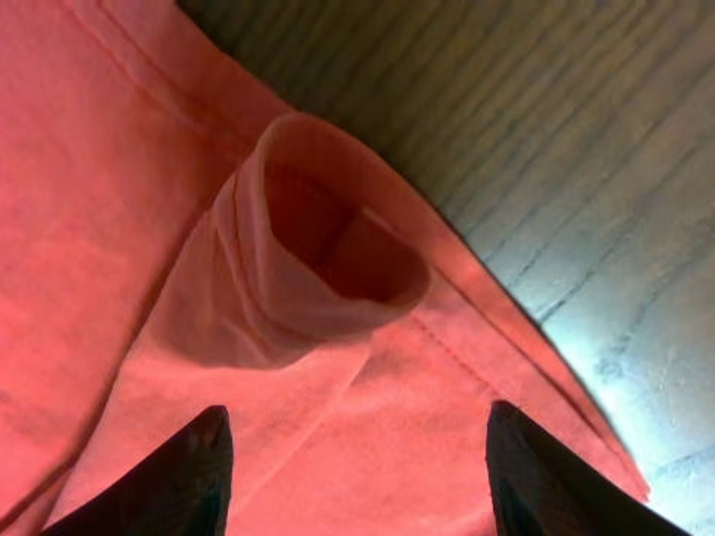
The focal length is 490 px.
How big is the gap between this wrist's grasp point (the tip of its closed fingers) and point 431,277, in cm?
4.4

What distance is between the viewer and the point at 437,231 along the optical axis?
0.118 m

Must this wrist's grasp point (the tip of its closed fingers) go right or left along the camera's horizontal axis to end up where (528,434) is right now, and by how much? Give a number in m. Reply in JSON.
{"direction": "right", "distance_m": 0.029}

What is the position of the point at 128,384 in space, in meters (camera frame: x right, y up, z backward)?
(-0.068, -0.035, -0.143)

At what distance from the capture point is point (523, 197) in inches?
4.49

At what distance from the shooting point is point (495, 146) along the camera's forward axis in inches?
4.34

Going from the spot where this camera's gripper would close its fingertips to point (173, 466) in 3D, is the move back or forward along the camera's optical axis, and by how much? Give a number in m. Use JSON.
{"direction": "back", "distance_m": 0.025}

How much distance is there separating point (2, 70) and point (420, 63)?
0.099 m

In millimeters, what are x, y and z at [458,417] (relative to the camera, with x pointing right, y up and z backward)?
(29, -42, -137)

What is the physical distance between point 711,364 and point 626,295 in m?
0.031

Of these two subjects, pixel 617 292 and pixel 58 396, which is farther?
pixel 58 396

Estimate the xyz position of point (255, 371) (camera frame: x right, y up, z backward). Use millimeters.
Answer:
(-28, -29, -134)

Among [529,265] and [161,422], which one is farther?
[161,422]

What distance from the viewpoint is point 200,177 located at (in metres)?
0.120

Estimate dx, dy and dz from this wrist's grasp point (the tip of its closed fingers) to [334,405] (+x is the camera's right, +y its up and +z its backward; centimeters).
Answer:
(-0.6, -0.5, -4.2)

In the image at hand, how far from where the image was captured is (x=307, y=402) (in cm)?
13.7

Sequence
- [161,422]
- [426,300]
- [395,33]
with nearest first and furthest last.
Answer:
[395,33]
[426,300]
[161,422]

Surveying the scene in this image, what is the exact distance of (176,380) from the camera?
0.139 meters

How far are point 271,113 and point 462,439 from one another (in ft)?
0.339

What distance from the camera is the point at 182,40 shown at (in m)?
0.108

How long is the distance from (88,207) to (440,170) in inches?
3.58

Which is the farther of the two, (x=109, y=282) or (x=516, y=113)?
(x=109, y=282)

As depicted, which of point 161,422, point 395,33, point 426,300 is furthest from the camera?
point 161,422

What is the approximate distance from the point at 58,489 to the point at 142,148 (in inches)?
4.95

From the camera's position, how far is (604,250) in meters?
0.117

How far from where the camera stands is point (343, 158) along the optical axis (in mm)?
113

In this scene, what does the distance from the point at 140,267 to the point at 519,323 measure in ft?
0.333
